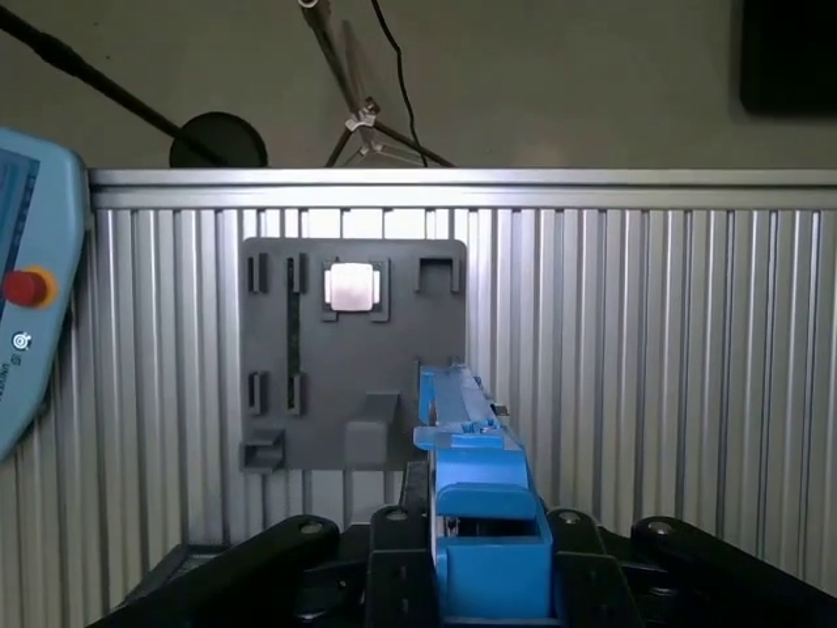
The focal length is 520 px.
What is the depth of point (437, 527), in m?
0.111
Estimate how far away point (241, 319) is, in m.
0.477
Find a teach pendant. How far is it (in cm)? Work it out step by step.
Location: (26, 289)
Endpoints: (45, 140), (45, 411)
Span in pixels = 411 - 140 = 271 px
Actual span ≈ 24.7 cm
Depth = focal length × actual span / span in pixels = 520 × 24.7 / 271 = 47.4 cm
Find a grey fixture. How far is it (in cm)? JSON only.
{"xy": [355, 355], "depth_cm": 47.6}
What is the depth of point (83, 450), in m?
0.491
